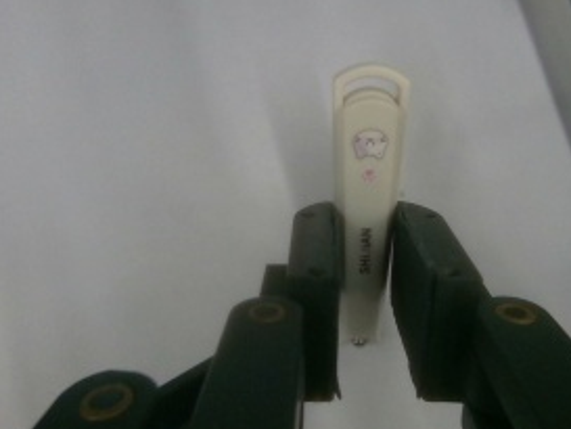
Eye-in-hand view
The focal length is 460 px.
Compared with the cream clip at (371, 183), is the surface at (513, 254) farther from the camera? Yes
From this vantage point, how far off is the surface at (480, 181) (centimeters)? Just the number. 13
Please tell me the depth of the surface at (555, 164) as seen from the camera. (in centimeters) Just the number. 13
